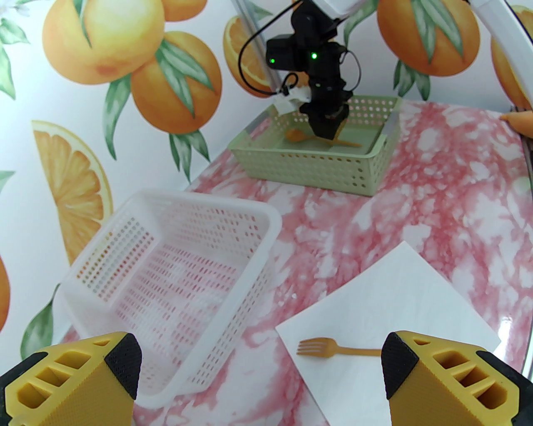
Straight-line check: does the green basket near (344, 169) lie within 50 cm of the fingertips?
yes

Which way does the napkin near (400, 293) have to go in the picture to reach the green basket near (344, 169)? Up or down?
up

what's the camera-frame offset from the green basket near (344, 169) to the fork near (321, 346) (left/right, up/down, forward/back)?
left by 5.9 cm, then down by 20.8 cm, then back by 12.5 cm

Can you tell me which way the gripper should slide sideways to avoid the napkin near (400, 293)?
left

